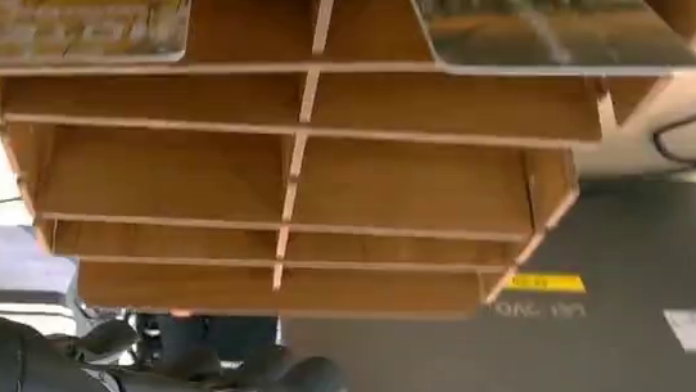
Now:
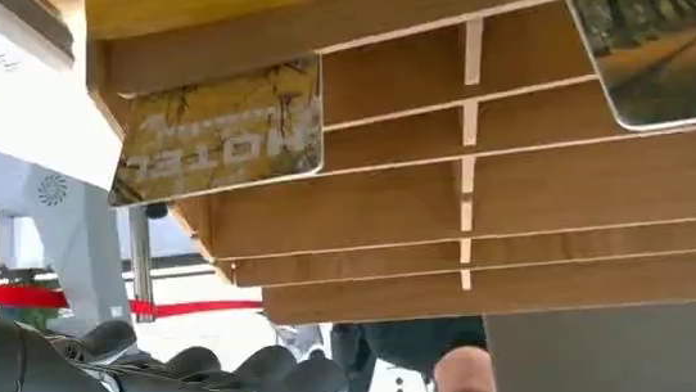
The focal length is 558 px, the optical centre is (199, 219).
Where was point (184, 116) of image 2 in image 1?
[43, 3]
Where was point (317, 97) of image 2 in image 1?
[185, 8]
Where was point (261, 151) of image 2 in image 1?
[123, 36]
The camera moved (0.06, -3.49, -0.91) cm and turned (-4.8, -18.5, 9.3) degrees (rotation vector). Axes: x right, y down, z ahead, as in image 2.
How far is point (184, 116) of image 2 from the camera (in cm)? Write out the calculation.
Same point in image 1: (43, 3)
Lens distortion: small
With the camera's turn undone = (43, 3) rotated by (4.8, 18.5, -9.3) degrees = (188, -28)
Shift in y = -28 - 116 = -144 px
Pixels from centre = -28 - 219 = -247 px
Depth = (focal length * move down - pixels from centre * move ahead) / shift = (558 * (-3.49) - (-247) * (-0.91)) / (-144) = (-1947.42 - 224.77) / (-144) = -2172.19 / (-144) = 15.1 cm
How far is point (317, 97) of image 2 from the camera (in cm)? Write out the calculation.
Same point in image 1: (185, 8)
Lens distortion: small
With the camera's turn undone = (185, 8) rotated by (4.8, 18.5, -9.3) degrees = (331, -66)
Shift in y = -66 - 97 = -163 px
Pixels from centre = -66 - 219 = -285 px
Depth = (focal length * move down - pixels from centre * move ahead) / shift = (558 * (-3.49) - (-285) * (-0.91)) / (-163) = (-1947.42 - 259.35) / (-163) = -2206.77 / (-163) = 13.5 cm
